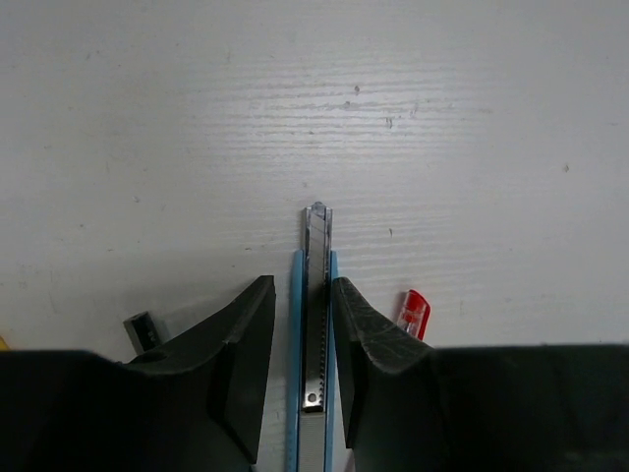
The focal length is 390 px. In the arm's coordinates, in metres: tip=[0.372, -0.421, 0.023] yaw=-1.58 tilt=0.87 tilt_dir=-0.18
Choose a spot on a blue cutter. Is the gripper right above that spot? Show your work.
Blue cutter: at (314, 295)
Spot straight below the gripper: (301, 282)
Gap right in the image ≈ 0.006 m
Gap up in the image ≈ -0.005 m
Image right, in the arm's axes = (cos(yaw), sin(yaw)) = (cos(-1.58), sin(-1.58)) = (-0.009, -1.000)
Image up, in the arm's axes = (-sin(yaw), cos(yaw)) = (1.000, -0.009)
Move = gap right · image right + gap up · image up = 0.006 · (-0.009, -1.000) + (-0.005) · (1.000, -0.009) = (-0.005, -0.006) m
New position = tip + move = (0.372, -0.421) + (-0.005, -0.006) = (0.367, -0.427) m
Length of the move = √((-0.005)² + (-0.006)²) = 0.008 m
Lined up (within 0.02 m)? 0.008 < 0.02, so yes
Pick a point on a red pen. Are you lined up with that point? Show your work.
Red pen: at (416, 313)
Spot straight below the gripper: (301, 282)
Gap right in the image ≈ 0.048 m
Gap up in the image ≈ -0.014 m
Image right, in the arm's axes = (cos(yaw), sin(yaw)) = (cos(-1.58), sin(-1.58)) = (-0.009, -1.000)
Image up, in the arm's axes = (-sin(yaw), cos(yaw)) = (1.000, -0.009)
Move = gap right · image right + gap up · image up = 0.048 · (-0.009, -1.000) + (-0.014) · (1.000, -0.009) = (-0.014, -0.048) m
New position = tip + move = (0.372, -0.421) + (-0.014, -0.048) = (0.358, -0.469) m
Length of the move = √((-0.014)² + (-0.048)²) = 0.050 m
Lined up (within 0.02 m)? 0.050 ≥ 0.02, so no
